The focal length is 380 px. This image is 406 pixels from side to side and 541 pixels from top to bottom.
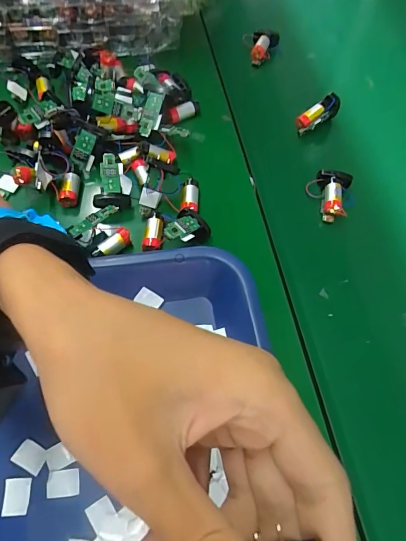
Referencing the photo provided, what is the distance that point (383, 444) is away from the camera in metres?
0.298

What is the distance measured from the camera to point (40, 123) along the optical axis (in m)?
0.360

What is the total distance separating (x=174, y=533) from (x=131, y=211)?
287 millimetres

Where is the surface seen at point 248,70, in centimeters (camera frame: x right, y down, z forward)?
(5.6, -24.9, 46.8)

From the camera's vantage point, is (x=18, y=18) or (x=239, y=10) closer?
(x=18, y=18)

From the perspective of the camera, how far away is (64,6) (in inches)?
14.82

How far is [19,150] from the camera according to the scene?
35.1 cm

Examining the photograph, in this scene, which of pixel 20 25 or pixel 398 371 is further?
pixel 20 25

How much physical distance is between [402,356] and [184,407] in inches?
9.68

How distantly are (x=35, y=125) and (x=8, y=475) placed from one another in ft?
0.980

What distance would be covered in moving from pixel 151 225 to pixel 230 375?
22.0 centimetres

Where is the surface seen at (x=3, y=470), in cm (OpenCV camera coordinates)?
(-12.8, 12.8, 24.0)

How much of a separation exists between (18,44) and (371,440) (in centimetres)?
52.5

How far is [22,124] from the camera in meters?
0.358

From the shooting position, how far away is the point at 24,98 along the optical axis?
15.59 inches

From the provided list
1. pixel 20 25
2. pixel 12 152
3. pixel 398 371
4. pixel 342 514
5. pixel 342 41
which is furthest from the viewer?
pixel 342 41

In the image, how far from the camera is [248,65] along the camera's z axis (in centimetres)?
46.6

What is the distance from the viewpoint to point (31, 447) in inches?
9.69

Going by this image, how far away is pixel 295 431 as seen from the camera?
0.122 metres

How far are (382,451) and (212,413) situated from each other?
0.243 meters

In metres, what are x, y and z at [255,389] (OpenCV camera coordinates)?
(0.017, 0.038, 0.120)

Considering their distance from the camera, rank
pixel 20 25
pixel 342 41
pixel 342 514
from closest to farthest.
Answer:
pixel 342 514, pixel 20 25, pixel 342 41

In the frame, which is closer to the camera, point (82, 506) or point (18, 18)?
point (82, 506)
